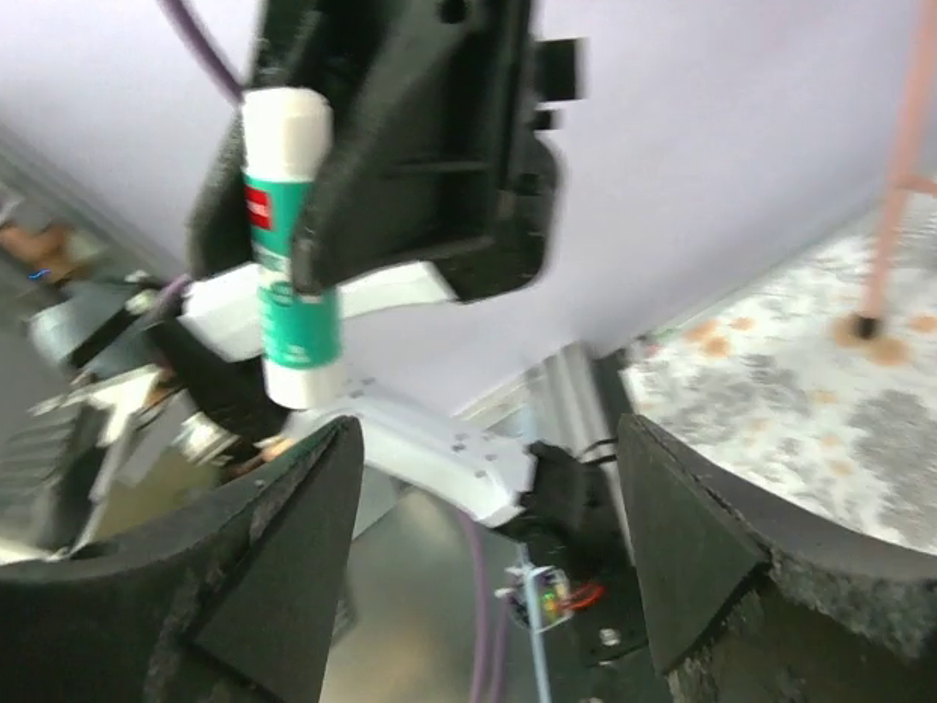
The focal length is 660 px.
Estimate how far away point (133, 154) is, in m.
0.666
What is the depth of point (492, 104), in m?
0.188
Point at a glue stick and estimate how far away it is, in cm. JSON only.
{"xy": [284, 110], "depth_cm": 13.8}
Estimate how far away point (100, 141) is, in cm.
65.5
